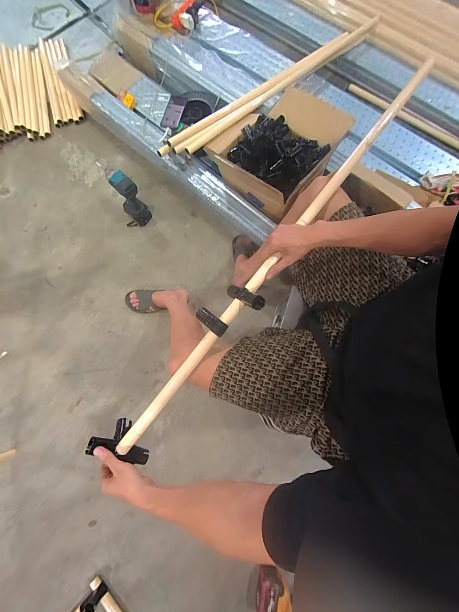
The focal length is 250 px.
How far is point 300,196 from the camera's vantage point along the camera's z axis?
65.3 cm

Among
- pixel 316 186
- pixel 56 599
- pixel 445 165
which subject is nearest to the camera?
pixel 316 186

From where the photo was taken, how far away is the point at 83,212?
1.150 meters

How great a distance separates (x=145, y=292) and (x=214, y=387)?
0.596m

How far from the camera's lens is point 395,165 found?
1.060 meters

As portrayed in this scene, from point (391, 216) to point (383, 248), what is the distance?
0.195 feet

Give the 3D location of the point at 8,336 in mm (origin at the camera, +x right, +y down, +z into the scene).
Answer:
(-895, 125, 1002)

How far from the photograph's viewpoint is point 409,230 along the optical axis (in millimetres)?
440

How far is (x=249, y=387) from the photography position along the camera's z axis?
1.699 ft

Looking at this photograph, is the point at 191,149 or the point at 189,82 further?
the point at 189,82

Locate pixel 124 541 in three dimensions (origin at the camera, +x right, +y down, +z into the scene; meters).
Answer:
(-0.364, 0.813, 0.858)

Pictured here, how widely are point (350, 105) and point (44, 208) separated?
1497mm

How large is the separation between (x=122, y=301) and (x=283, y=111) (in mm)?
986

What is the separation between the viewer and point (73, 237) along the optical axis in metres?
1.116

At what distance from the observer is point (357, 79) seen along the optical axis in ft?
4.112

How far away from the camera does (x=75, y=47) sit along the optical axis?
1.374 metres

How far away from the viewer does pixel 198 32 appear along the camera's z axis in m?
1.215

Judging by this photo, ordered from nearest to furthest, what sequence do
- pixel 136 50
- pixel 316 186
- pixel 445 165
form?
pixel 316 186 → pixel 445 165 → pixel 136 50

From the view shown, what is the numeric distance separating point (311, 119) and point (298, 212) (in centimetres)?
63.5

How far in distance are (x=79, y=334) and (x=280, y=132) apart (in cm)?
110.8

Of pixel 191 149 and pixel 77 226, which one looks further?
pixel 77 226

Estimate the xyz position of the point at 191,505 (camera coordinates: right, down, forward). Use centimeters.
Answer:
(-5.9, 30.5, 38.0)

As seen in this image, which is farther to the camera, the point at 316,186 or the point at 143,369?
the point at 143,369
